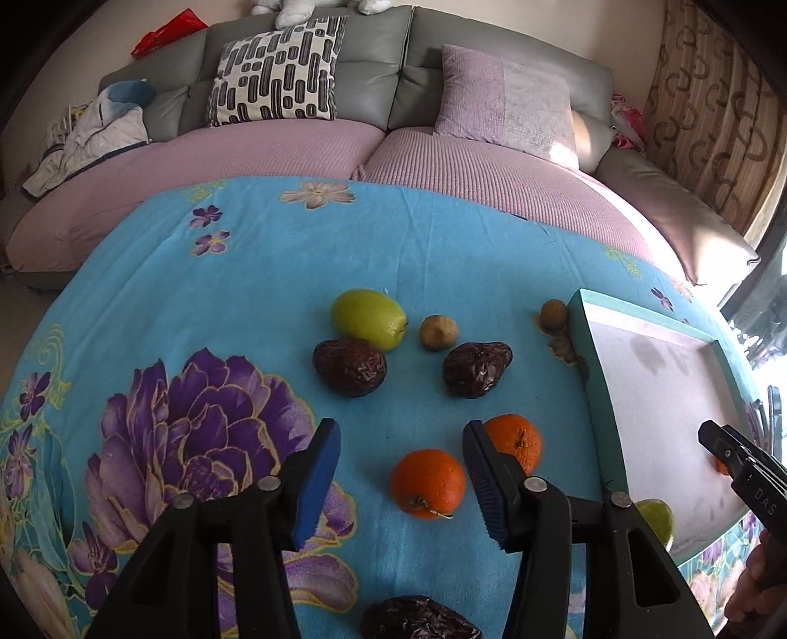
check: width of the brown fruit at pixel (438, 331) < 1.1 centimetres?
=> No.
Tell me: the green fruit at pixel (362, 313) or the small orange at pixel (427, 482), which is nearer the camera?
=> The small orange.
How far does the camera sit from the blue floral cloth at pixel (167, 376), in cm? Round it. Don't use digits.
=> Fifteen centimetres.
